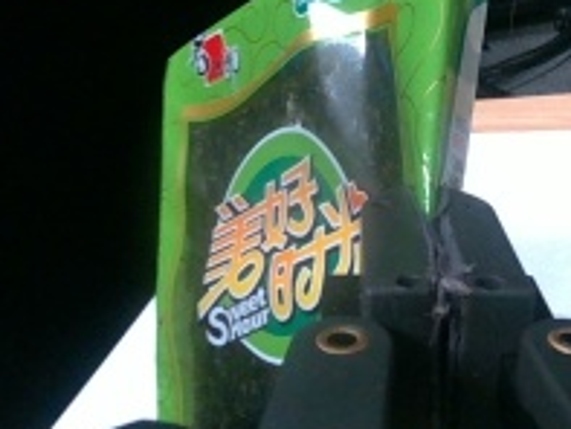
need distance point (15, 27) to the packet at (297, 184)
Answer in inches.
They're about 42.6in apart.
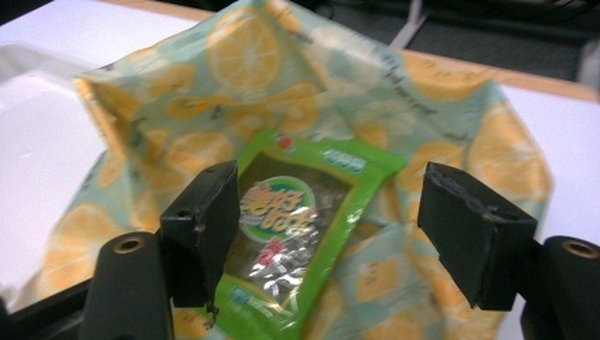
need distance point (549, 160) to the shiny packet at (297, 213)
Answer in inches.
They're about 8.2in apart.
